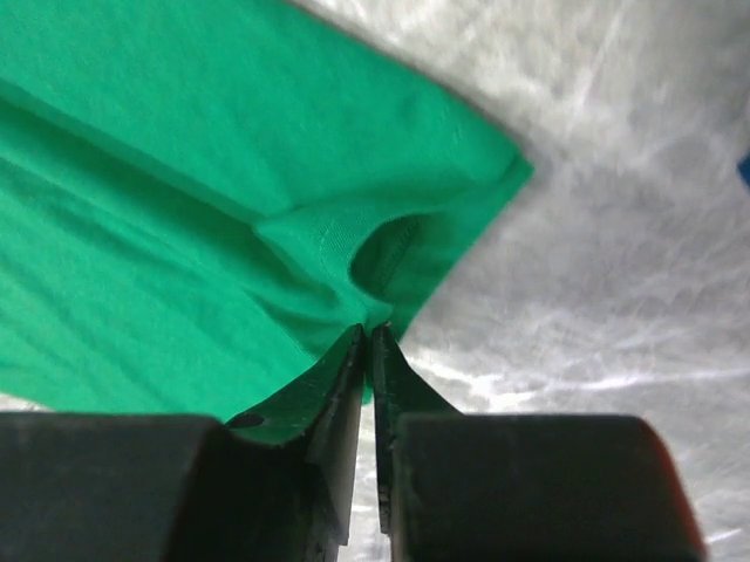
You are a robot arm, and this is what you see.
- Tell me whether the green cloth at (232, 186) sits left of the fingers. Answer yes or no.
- yes
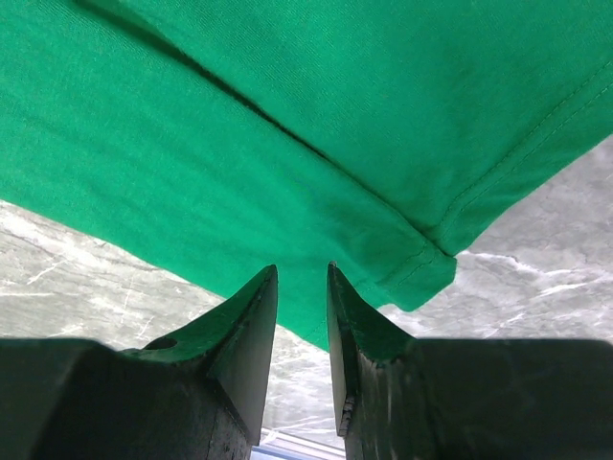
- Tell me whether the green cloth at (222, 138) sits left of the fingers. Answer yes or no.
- yes
